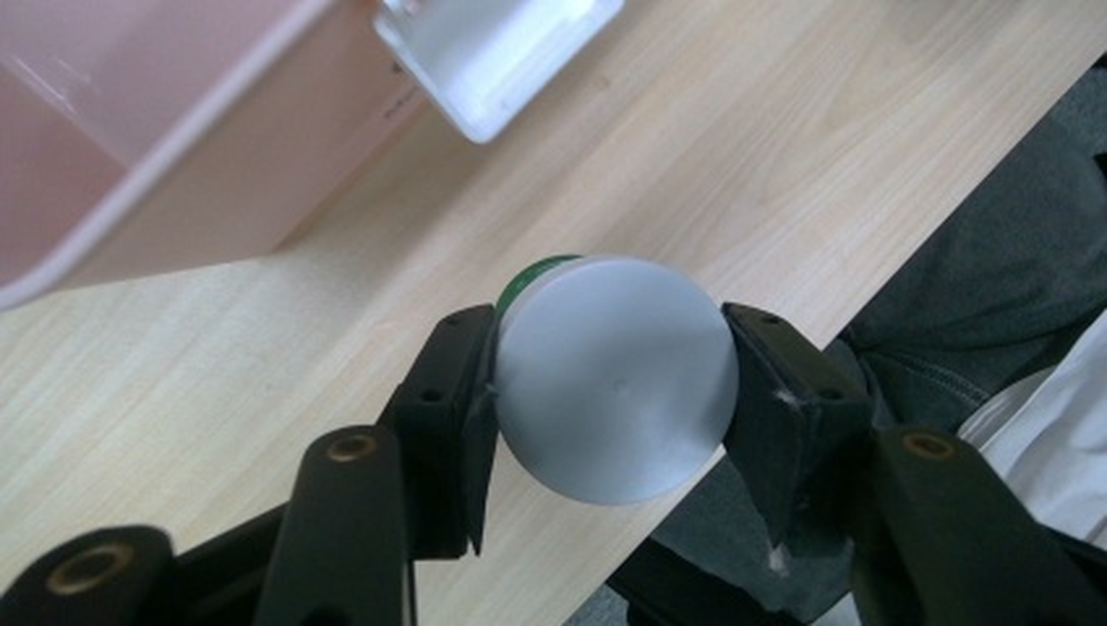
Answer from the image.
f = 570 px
[request] Does hugging the left side of the frame give less or more clearance from the pink box near [197, 110] than hugging the right side?
[reply] Less.
[request] Which image direction, left or right, takes a centred tool away from the pink box near [197, 110]?
[reply] Right.
